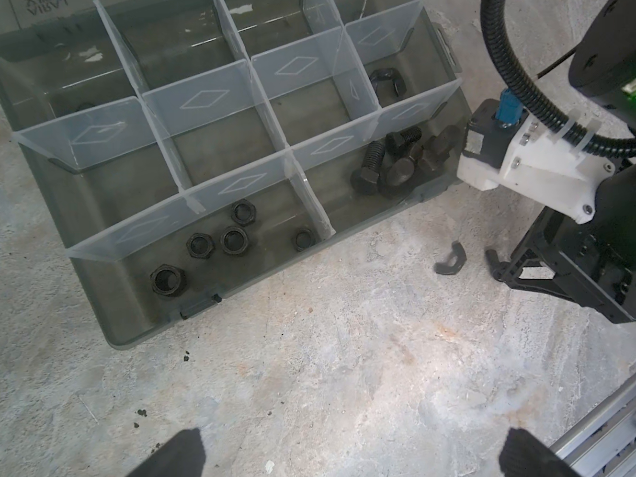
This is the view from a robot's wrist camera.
The distance from the fingertips to the hex nut seen at (x=169, y=277) is 0.21 metres.
